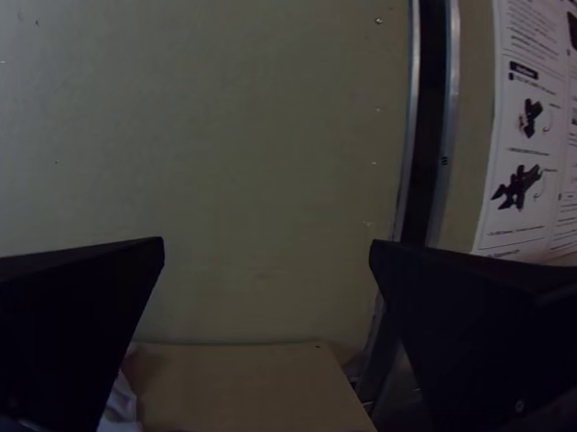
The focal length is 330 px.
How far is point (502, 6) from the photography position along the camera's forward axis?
0.489m

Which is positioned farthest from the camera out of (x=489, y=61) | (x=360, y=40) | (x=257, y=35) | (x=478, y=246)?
(x=478, y=246)

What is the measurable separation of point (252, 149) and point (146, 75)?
20.2cm

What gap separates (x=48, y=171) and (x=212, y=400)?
0.446 meters

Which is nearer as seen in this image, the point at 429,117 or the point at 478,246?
the point at 429,117

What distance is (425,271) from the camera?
0.080 metres

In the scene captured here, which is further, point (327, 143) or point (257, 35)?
point (327, 143)

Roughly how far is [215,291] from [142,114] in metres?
0.317

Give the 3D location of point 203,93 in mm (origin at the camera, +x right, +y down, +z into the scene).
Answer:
(-128, -182, 456)

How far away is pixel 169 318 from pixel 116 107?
373mm

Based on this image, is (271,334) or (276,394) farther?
(271,334)

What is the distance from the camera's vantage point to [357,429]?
39.7 centimetres

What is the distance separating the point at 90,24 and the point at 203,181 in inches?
12.62

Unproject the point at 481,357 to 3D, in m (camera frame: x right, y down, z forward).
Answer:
(0.042, 0.032, 0.058)

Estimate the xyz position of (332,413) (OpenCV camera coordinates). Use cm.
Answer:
(7.0, 30.2, 42.9)

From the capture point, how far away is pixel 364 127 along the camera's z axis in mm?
526

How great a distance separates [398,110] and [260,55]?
25.7cm

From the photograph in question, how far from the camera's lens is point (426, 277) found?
79 millimetres

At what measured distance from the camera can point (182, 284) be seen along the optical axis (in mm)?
535

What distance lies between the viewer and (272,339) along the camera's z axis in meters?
0.605

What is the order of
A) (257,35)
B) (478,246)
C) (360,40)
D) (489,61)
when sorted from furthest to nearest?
(478,246) > (489,61) > (360,40) > (257,35)

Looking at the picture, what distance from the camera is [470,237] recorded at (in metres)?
0.635

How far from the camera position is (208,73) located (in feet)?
1.472
